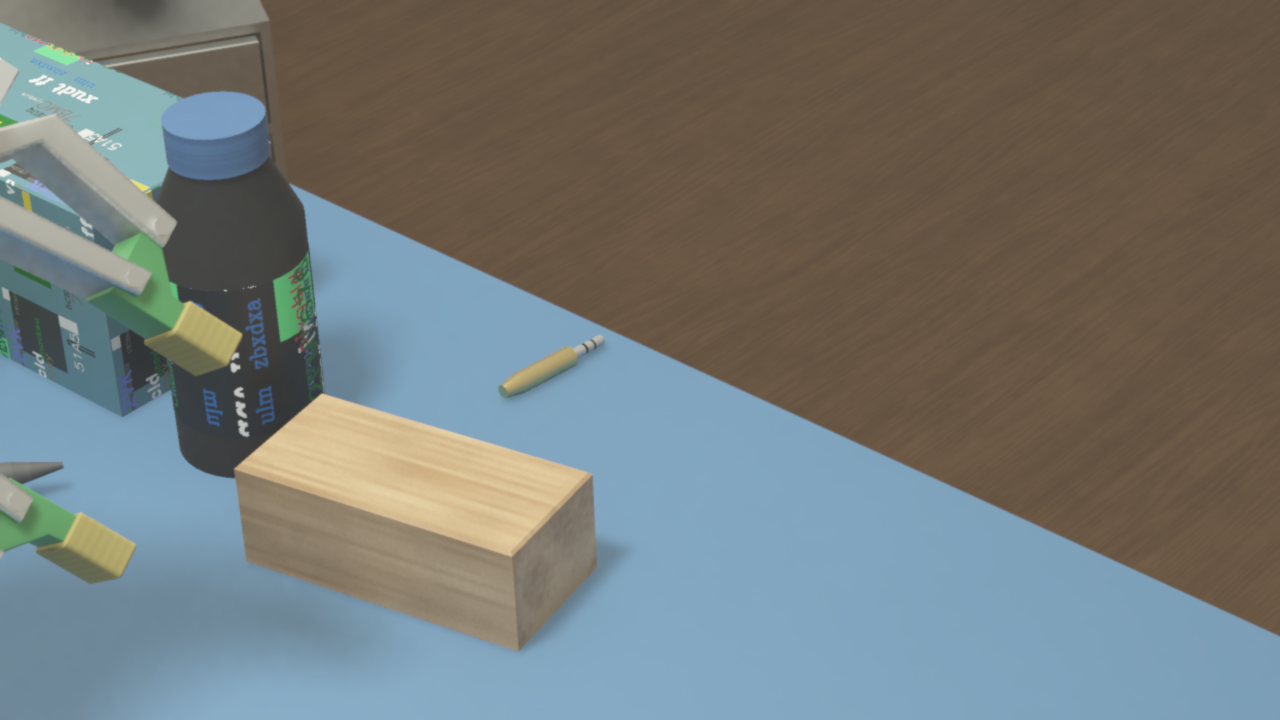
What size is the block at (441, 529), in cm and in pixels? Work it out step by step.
Real span ≈ 10.5 cm
Edges: (235, 468), (590, 573)
Span in the image = √((590 - 235)² + (573 - 468)²) = 370 px
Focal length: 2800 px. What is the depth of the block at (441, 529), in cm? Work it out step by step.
Distance = focal length · real span / span in the image = 2800 · 10.5 / 370 = 79.5 cm
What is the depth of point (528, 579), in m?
0.766
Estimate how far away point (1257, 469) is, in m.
2.458
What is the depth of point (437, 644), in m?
0.776
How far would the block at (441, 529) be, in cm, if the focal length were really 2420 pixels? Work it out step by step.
Distance = focal length · real span / span in the image = 2420 · 10.5 / 370 = 68.7 cm
